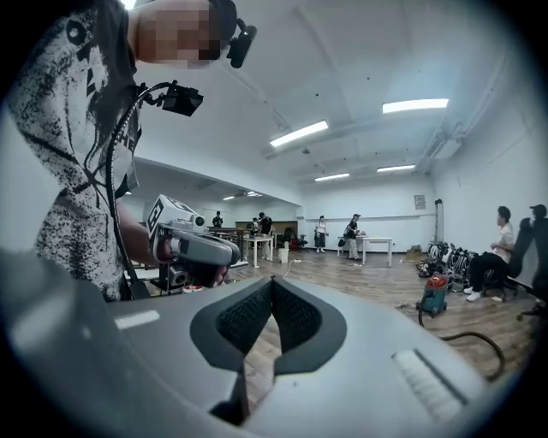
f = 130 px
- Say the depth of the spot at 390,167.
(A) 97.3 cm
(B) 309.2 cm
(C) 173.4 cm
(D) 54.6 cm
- (B) 309.2 cm
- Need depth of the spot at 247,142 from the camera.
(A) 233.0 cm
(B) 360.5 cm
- (B) 360.5 cm
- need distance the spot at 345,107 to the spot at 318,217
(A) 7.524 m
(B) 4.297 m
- (B) 4.297 m
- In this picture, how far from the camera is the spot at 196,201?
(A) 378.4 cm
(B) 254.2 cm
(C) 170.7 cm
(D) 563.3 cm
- (D) 563.3 cm
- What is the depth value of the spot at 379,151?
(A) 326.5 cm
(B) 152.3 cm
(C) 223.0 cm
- (A) 326.5 cm
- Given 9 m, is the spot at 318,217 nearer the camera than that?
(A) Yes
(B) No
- (A) Yes
